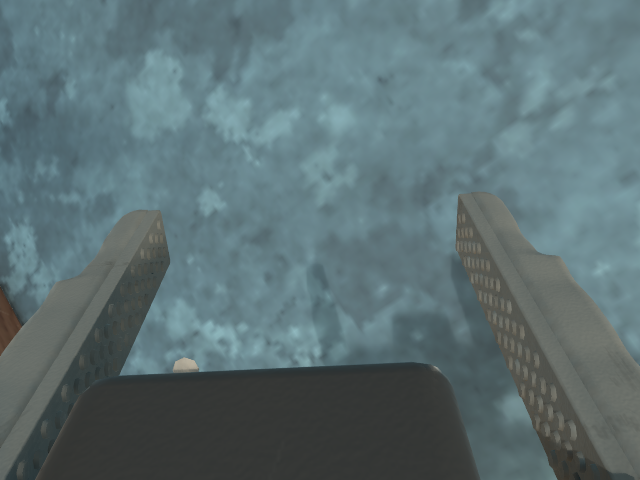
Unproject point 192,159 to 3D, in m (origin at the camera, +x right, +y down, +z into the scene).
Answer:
(-0.096, -0.060, 0.452)

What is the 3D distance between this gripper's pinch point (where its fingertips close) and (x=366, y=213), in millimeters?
228

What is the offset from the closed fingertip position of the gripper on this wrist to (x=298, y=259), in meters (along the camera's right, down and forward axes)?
(-0.012, 0.017, 0.253)

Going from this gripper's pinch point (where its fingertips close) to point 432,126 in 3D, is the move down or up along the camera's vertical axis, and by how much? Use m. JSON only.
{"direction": "up", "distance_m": 0.066}

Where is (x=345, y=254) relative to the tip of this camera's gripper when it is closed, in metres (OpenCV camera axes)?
(0.020, 0.013, 0.236)

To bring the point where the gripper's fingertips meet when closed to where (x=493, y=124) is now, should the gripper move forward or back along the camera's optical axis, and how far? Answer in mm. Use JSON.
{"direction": "forward", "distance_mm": 182}

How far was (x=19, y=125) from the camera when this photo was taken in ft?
1.75

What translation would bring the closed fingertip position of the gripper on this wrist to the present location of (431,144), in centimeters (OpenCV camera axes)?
(7.1, -5.5, 20.0)

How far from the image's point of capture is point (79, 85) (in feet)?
1.62

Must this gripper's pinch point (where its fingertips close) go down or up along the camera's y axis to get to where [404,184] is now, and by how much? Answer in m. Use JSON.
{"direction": "up", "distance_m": 0.032}

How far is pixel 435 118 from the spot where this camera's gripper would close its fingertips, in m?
0.22

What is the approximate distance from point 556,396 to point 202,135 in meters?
0.38

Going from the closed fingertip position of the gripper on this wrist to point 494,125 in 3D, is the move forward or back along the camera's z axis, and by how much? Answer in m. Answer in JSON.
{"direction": "forward", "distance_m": 0.182}

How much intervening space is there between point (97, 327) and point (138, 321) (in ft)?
0.07

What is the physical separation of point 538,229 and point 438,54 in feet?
0.39

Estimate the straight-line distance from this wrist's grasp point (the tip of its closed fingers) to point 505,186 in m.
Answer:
0.22

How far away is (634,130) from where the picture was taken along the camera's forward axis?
319mm

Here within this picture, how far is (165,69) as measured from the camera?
45.2 centimetres

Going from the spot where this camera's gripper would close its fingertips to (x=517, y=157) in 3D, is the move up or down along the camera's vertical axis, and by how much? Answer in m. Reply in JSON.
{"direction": "up", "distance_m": 0.044}

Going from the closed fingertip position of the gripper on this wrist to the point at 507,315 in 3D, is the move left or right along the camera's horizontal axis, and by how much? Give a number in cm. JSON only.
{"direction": "right", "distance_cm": 4.1}
